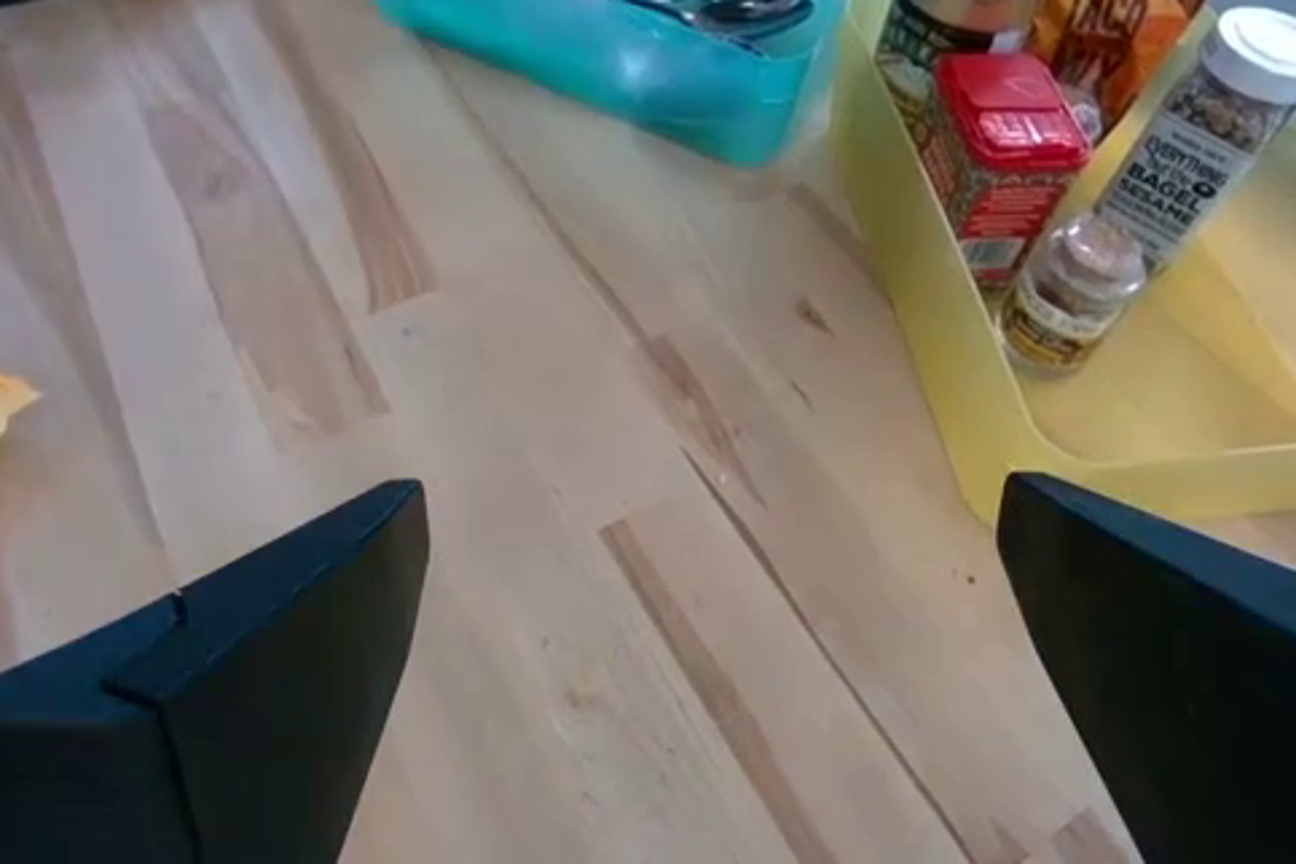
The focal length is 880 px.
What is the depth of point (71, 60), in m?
0.434
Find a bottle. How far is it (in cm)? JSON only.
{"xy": [1267, 57], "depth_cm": 32.2}
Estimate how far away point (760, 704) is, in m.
0.279
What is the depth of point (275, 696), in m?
0.072
